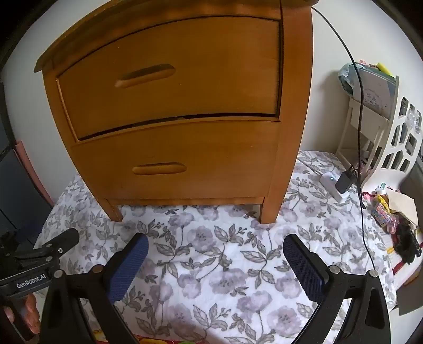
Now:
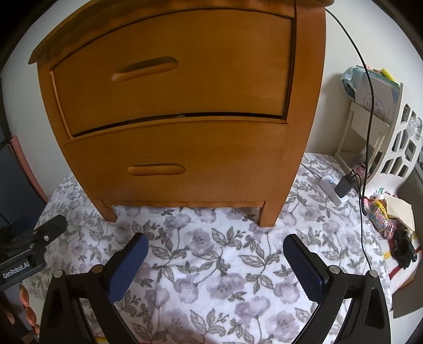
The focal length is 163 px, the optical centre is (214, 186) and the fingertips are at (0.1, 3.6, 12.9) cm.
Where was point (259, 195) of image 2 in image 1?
[257, 191]
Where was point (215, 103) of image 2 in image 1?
[212, 104]
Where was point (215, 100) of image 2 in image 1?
[211, 102]
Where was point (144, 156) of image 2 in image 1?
[147, 156]
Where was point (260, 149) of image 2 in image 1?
[255, 146]
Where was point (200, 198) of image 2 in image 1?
[201, 195]
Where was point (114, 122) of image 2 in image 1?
[118, 125]
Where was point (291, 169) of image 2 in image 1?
[287, 165]
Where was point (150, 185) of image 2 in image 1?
[153, 184]
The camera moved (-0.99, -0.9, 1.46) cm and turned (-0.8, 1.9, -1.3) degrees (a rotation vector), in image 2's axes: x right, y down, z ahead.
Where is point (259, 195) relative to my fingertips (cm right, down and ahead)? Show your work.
In image 1: (257, 191)
Lens distortion: small
With the camera's turn undone = (257, 191) rotated by (0.8, -1.9, 1.3) degrees = (251, 190)
Shift in x = 251 − 259 = -8 px, too small to triangulate
Depth by eye ≈ 29.5 cm
Right of the camera ≈ 8.4 cm
Down from the camera ≈ 1.7 cm
From the fingertips = (right, down, depth) − fingertips = (8.4, 1.7, 29.5) − (0.1, 3.6, 12.9) = (8.3, -1.9, 16.6) cm
If I closed now, would that point be between the fingertips? no
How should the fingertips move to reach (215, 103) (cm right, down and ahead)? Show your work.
In image 1: (212, 104)
Lens distortion: small
With the camera's turn undone = (212, 104) rotated by (0.8, -1.9, 1.3) degrees = (208, 101)
Shift in x = 208 − 215 = -7 px, too small to triangulate
Depth by eye ≈ 19.5 cm
Right of the camera ≈ 0.2 cm
Down from the camera ≈ -11.0 cm
From the fingertips = (right, down, depth) − fingertips = (0.2, -11.0, 19.5) − (0.1, 3.6, 12.9) = (0.1, -14.6, 6.6) cm
If I closed now, would that point be between the fingertips? no
